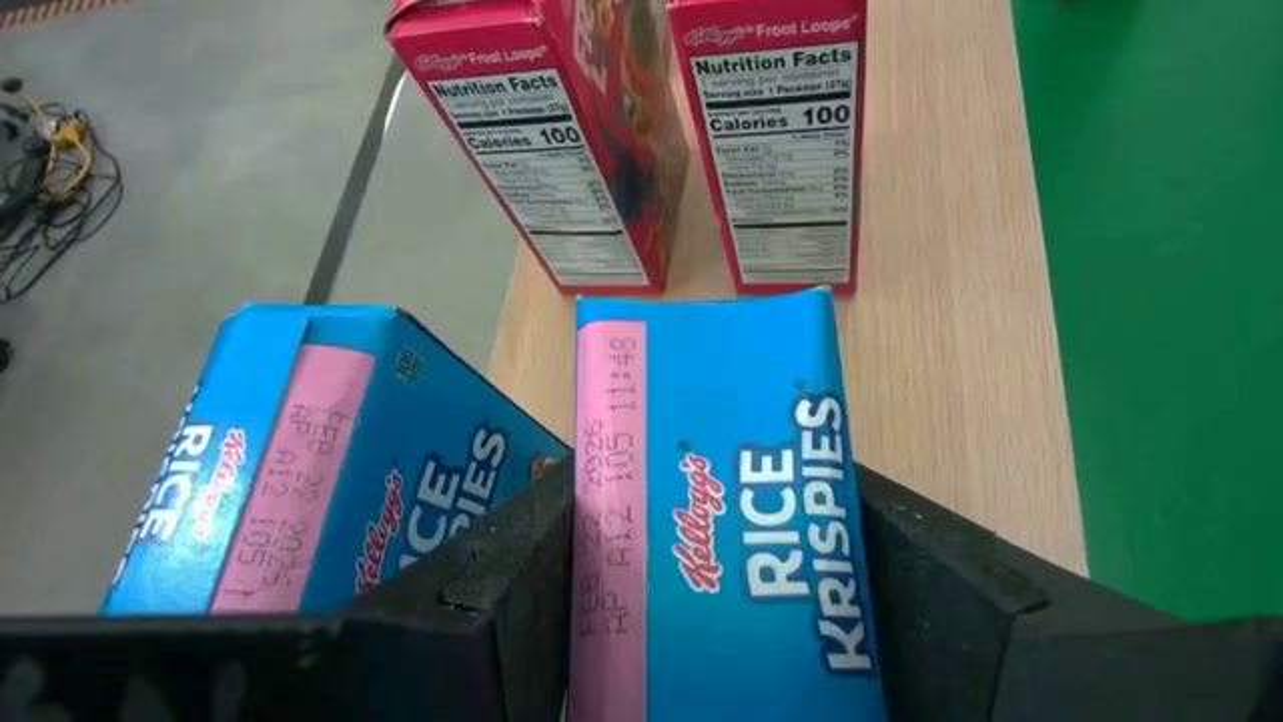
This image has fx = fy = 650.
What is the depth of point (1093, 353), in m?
0.339
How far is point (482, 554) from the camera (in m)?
0.070
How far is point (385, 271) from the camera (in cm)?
164.6
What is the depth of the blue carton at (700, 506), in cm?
8.5
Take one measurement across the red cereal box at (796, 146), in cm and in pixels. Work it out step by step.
True size ~ 4.0 cm
Opposite edges: (700, 146), (859, 146)
Apparent size = 859 - 700 = 159 px
